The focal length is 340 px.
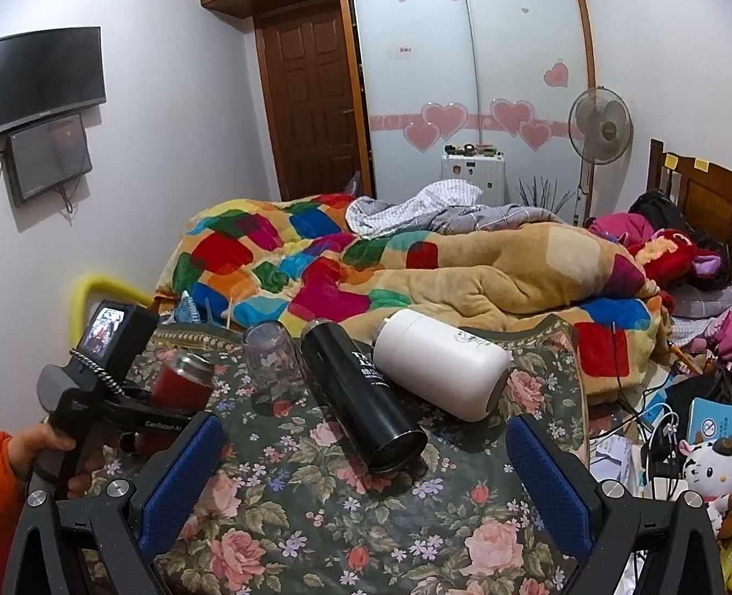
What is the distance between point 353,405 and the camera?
30.5 centimetres

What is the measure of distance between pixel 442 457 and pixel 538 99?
2195mm

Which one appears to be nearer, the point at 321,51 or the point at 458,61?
the point at 458,61

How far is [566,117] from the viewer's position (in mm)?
1650

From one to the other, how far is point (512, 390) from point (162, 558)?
0.445 m

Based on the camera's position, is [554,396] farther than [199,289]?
No

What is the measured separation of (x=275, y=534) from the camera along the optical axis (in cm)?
24.7

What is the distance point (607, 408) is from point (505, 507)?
406 mm

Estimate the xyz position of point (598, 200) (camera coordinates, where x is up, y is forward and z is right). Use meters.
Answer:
(0.661, 1.753, 1.515)

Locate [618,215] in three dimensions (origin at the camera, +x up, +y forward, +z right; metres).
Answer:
(0.359, 1.070, 1.038)

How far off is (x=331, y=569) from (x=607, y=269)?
0.712 meters

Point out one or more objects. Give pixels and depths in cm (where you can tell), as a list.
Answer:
- multicoloured blanket [372,268]: 84.9 cm
- clear glass [270,362]
- black flask [360,398]: 30.7 cm
- white flask [442,362]: 31.5 cm
- yellow rail [100,287]: 115.0 cm

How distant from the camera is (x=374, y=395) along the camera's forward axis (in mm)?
306

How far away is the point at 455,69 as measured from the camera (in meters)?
1.681

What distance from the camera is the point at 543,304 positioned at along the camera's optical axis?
24.18 inches

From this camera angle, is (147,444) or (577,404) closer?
(147,444)

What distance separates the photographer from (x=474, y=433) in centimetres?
31.9

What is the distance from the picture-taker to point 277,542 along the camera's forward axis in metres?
0.240
